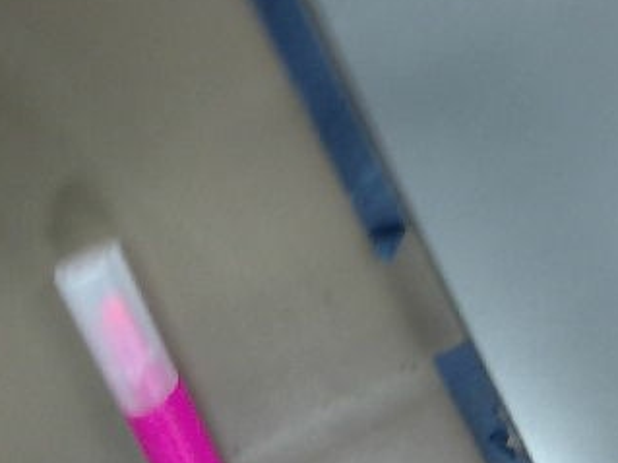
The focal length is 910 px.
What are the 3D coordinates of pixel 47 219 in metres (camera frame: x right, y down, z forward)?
(-0.057, -0.003, 0.196)

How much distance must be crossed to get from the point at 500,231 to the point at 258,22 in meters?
0.07

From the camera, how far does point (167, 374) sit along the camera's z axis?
0.21 metres

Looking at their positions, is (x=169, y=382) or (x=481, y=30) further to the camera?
(x=169, y=382)

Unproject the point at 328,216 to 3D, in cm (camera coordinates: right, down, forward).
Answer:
(0.4, -0.4, 20.3)

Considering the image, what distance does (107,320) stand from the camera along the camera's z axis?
0.21 metres

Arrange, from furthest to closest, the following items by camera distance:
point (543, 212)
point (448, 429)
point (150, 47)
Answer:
point (448, 429) > point (543, 212) > point (150, 47)

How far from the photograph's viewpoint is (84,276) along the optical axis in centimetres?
20.1

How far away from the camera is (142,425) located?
0.715 ft

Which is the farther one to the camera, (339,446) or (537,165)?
(339,446)

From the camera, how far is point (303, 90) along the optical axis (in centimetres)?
19.2

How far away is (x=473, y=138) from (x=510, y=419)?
7.5cm

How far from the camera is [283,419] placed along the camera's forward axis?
0.729 feet

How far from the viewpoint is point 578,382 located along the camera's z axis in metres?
0.23

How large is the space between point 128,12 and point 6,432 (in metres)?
0.10

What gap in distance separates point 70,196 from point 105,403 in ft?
0.17

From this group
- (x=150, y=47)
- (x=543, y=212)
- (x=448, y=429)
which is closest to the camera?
(x=150, y=47)

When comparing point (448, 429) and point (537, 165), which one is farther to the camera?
point (448, 429)

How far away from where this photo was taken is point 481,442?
23.3cm

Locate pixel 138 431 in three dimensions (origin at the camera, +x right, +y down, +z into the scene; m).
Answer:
(-0.041, 0.047, 0.218)

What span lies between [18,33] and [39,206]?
37mm

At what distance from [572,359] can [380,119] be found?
7.8 cm

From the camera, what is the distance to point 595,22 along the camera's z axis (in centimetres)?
18.9
